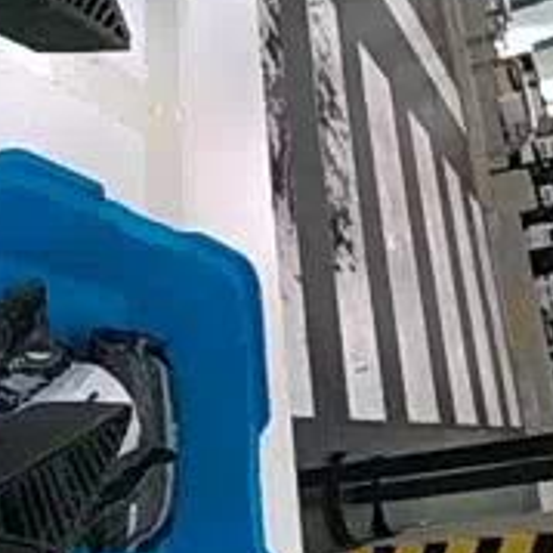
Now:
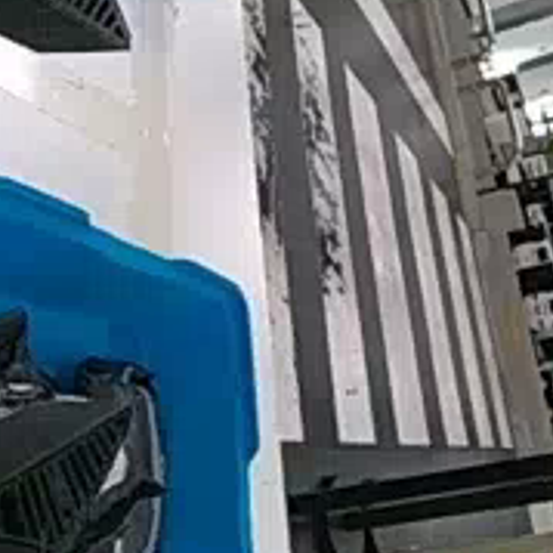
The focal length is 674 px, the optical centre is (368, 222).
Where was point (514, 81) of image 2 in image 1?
[529, 60]
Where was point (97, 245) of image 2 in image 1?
[112, 217]
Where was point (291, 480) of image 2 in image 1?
[302, 455]
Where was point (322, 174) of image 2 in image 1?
[335, 151]
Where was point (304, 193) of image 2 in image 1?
[316, 170]
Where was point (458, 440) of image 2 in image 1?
[468, 418]
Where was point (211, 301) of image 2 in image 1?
[223, 274]
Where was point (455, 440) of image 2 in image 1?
[465, 418]
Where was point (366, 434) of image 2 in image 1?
[376, 410]
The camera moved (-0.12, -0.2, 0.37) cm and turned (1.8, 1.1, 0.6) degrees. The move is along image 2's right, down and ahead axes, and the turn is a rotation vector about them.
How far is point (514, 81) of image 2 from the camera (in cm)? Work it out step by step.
Match in image 1: (529, 60)
Lens distortion: small
Without the rotation = (529, 60) rotated by (-1.8, -1.1, -0.6) degrees = (513, 81)
Parallax in x = 513 - 514 = -1 px, too small to triangulate
Estimated depth: about 731.6 cm
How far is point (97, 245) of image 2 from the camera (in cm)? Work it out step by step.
Match in image 1: (112, 217)
Lens distortion: small
Without the rotation = (112, 217) rotated by (-1.8, -1.1, -0.6) degrees = (97, 241)
Parallax in y = 241 - 245 = -4 px, too small to triangulate
Estimated depth: about 36.3 cm
